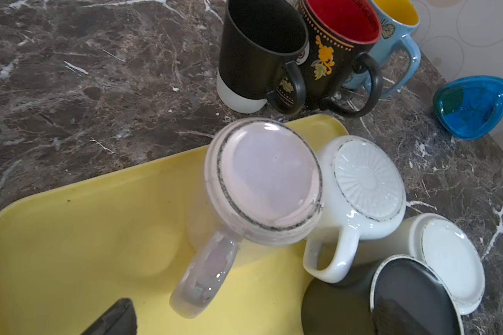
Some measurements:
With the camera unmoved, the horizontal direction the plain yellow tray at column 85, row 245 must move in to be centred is right.
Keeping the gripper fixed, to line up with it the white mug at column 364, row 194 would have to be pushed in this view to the left.
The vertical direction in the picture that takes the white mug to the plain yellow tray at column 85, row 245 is down.
